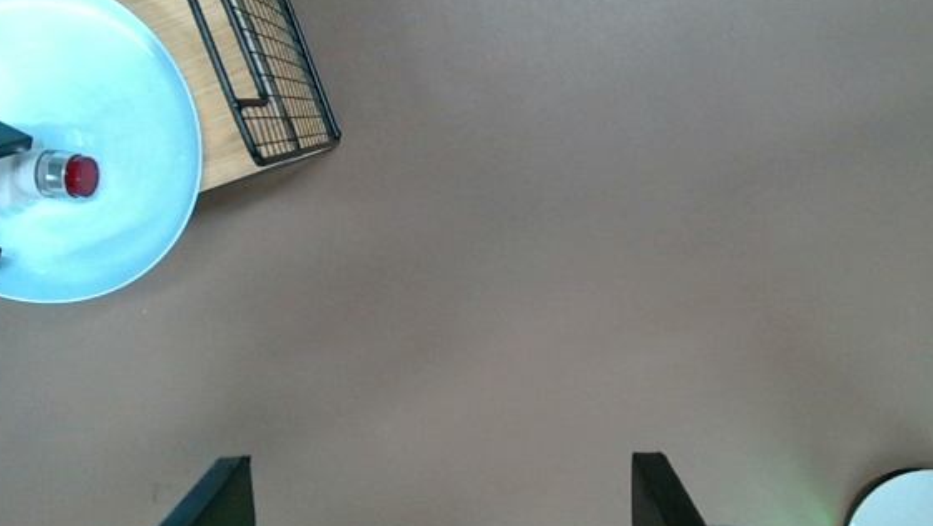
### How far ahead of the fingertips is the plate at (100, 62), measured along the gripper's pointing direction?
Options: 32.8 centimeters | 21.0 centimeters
21.0 centimeters

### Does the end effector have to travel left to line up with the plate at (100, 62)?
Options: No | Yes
Yes

